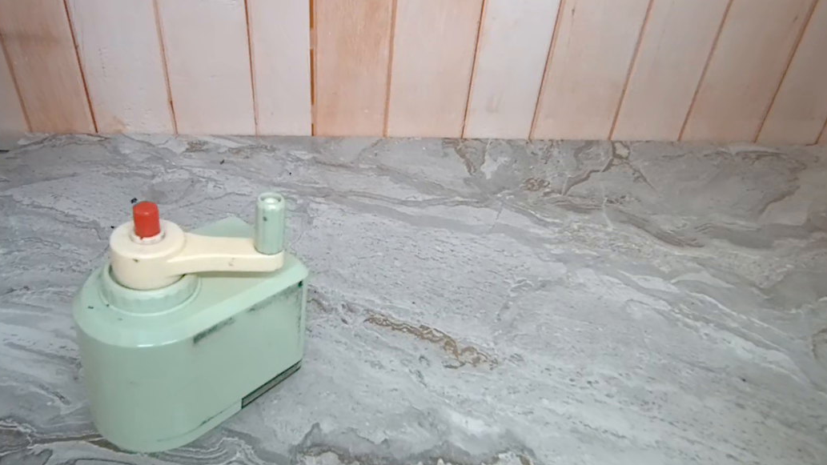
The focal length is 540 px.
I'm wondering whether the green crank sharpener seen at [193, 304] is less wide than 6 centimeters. Nope.
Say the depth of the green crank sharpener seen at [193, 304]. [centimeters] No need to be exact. About 19 centimeters.
